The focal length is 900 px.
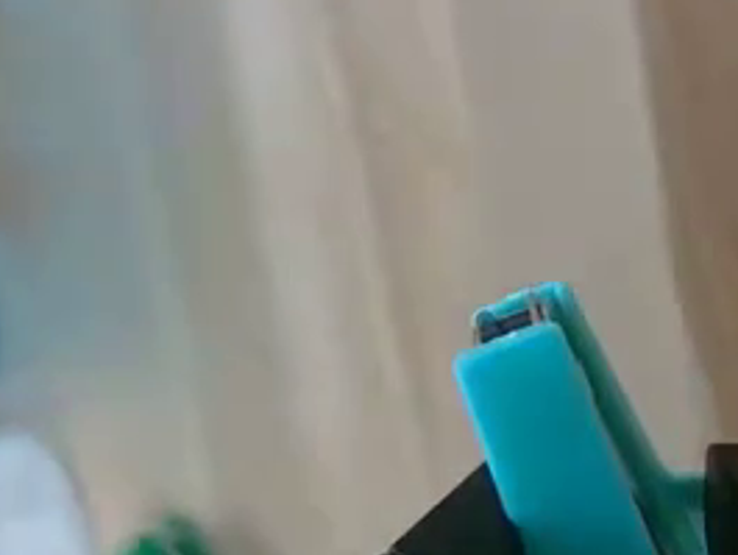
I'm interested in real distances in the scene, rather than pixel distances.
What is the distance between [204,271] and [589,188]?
0.107 metres

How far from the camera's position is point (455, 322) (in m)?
0.223

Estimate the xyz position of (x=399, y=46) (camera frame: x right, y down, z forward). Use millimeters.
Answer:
(8, -55, 224)

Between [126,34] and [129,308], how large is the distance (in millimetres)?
73

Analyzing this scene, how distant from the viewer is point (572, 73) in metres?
0.205

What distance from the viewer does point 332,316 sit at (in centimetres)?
23.9

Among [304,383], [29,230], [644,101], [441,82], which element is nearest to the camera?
[644,101]

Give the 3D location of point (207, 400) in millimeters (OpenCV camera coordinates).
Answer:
(-43, 34, 258)

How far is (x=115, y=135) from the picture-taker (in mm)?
264

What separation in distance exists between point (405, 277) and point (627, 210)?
0.058 metres

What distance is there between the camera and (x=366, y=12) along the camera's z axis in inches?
8.92

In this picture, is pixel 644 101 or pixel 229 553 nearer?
pixel 644 101

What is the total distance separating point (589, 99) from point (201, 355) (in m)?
0.125

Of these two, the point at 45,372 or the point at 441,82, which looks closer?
the point at 441,82

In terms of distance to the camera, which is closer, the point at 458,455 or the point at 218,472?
the point at 458,455

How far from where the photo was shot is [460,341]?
0.731 feet

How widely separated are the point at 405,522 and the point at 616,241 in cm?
9.2

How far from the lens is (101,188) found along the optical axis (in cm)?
26.8

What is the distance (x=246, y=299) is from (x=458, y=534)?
177 mm

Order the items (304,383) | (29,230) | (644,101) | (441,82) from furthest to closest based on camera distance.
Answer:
(29,230)
(304,383)
(441,82)
(644,101)

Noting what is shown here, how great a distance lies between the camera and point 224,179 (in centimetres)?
24.9

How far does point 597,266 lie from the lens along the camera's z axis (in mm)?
205

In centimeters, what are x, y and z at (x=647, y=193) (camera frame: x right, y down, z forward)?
(6.3, -1.9, 19.9)
